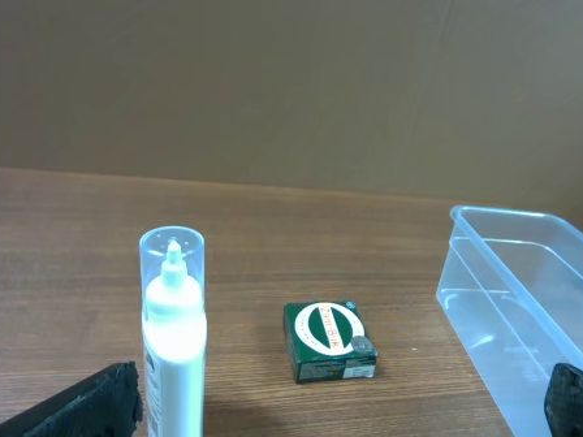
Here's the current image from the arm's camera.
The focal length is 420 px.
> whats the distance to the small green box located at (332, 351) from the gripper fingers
9 inches
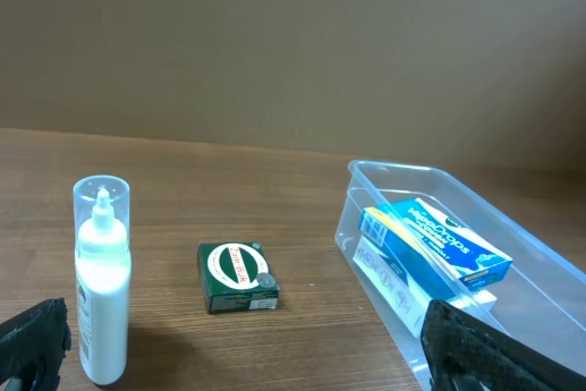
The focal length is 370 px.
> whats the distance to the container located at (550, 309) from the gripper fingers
13 inches
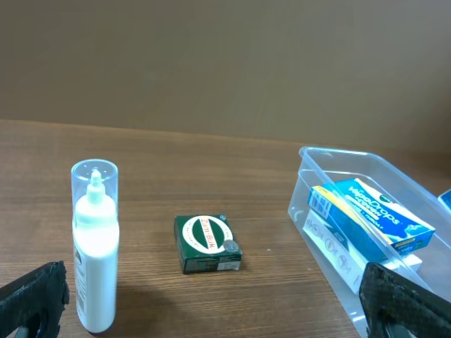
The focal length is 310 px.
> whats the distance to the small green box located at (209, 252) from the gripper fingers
9 inches
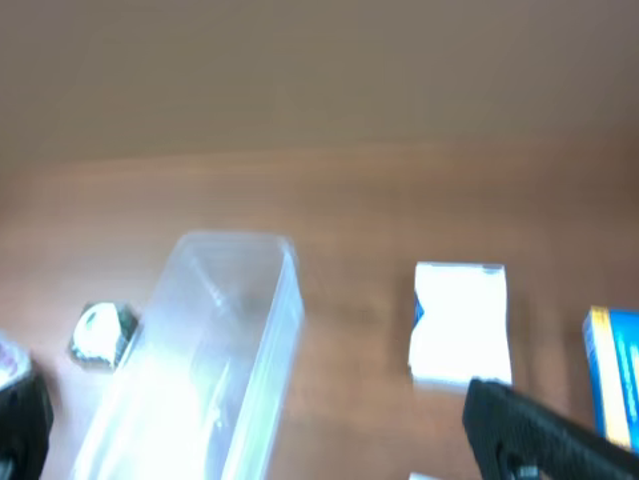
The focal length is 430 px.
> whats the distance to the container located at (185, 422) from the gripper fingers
16 inches
